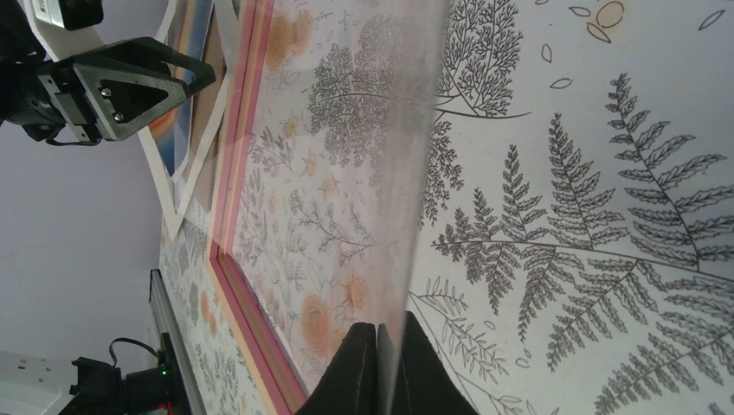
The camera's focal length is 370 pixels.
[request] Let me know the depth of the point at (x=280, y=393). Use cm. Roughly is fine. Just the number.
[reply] 27
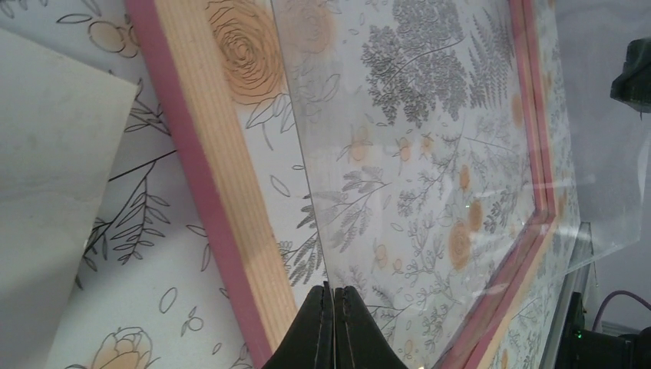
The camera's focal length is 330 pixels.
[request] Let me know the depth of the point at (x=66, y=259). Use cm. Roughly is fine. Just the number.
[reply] 9
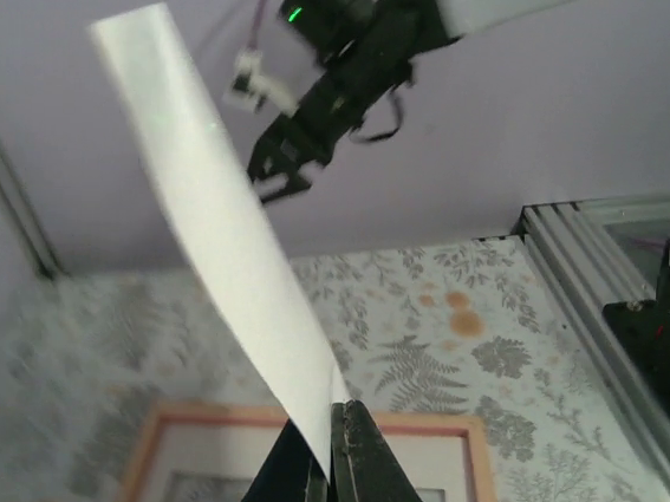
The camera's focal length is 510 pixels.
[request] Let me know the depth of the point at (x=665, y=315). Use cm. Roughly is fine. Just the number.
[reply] 48
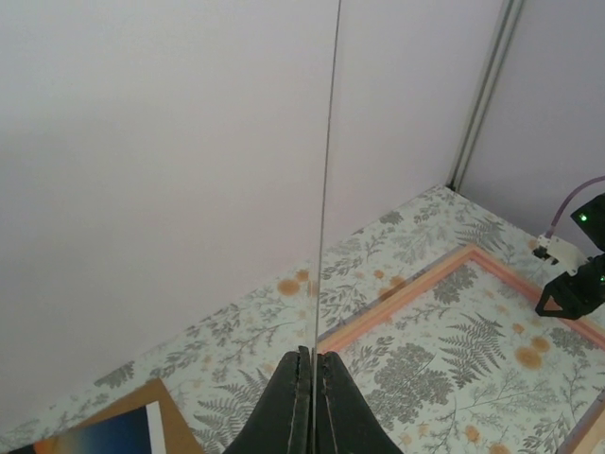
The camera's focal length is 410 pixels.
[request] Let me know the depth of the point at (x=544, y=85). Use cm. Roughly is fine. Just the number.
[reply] 79
